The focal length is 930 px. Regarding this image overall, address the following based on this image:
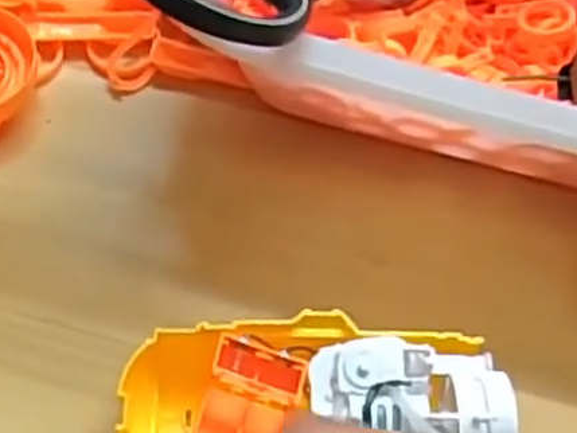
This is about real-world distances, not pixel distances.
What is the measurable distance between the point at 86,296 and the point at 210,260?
5.3 centimetres

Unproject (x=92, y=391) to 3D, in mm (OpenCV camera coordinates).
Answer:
(-77, 68, 360)

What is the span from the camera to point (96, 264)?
0.376 m

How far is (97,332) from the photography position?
0.368 m

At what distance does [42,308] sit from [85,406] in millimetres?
43

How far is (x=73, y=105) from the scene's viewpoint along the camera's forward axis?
0.416 meters

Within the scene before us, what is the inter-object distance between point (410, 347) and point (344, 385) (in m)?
0.029

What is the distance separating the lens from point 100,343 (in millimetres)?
367

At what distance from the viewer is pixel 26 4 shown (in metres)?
0.421

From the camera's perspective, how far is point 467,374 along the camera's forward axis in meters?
0.328

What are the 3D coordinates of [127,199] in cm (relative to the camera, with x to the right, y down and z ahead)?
(-6.8, -0.7, 38.9)

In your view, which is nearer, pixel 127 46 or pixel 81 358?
pixel 81 358

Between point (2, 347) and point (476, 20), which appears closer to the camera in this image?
point (2, 347)

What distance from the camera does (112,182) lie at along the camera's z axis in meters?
0.392

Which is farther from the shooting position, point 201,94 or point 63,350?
point 201,94

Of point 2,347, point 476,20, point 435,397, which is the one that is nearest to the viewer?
point 435,397

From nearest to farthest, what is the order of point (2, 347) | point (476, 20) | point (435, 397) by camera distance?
1. point (435, 397)
2. point (2, 347)
3. point (476, 20)

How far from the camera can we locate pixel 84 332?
0.367 m

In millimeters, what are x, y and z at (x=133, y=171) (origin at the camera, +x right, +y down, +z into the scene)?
(-67, -19, 395)

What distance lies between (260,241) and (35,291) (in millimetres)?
94

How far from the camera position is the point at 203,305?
1.241 ft

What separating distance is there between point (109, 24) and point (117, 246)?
0.389ft

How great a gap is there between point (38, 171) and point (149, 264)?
66mm
